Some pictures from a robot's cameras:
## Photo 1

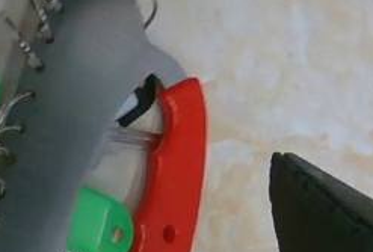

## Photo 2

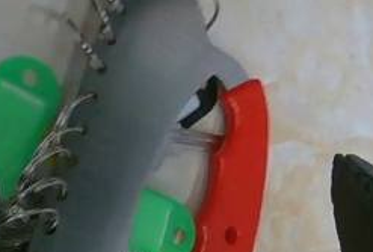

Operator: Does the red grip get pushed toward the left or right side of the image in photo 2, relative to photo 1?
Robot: Right
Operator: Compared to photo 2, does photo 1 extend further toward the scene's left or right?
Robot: Right
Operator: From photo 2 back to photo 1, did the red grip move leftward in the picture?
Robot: Yes
